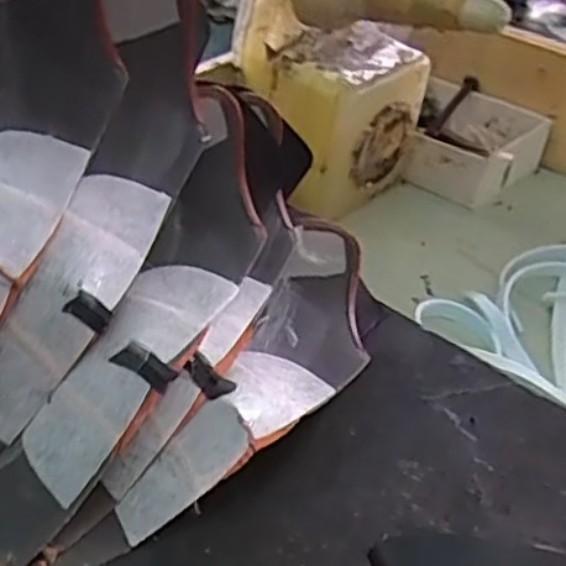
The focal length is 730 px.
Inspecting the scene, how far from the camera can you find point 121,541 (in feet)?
1.123

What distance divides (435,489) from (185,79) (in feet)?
0.813

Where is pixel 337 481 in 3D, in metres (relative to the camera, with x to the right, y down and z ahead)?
(0.029, 0.107, 0.390)

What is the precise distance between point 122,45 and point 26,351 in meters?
0.155

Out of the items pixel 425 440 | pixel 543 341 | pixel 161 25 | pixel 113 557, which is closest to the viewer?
pixel 113 557

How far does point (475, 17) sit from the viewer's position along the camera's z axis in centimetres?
51.9

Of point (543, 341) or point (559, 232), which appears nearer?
point (543, 341)

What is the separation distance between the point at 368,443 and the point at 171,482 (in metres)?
0.118

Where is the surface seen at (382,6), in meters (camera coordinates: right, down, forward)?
(0.062, -0.182, 0.552)

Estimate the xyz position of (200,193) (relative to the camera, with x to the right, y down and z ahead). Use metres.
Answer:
(-0.048, -0.048, 0.418)

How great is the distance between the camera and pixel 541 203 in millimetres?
685

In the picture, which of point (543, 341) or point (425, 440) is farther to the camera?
point (543, 341)

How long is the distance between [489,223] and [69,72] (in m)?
0.406

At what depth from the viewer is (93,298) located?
34.6 centimetres

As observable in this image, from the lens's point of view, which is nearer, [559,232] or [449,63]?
[559,232]

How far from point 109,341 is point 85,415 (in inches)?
1.52

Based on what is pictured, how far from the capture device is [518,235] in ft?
2.099

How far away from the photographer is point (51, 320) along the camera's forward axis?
34.0cm

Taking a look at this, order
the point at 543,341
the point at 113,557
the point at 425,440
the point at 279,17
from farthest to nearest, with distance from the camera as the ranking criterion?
the point at 279,17 > the point at 543,341 > the point at 425,440 > the point at 113,557

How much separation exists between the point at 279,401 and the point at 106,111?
6.90 inches

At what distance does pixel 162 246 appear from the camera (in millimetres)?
415

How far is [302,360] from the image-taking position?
17.68 inches

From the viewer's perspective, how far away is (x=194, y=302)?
39.4 centimetres
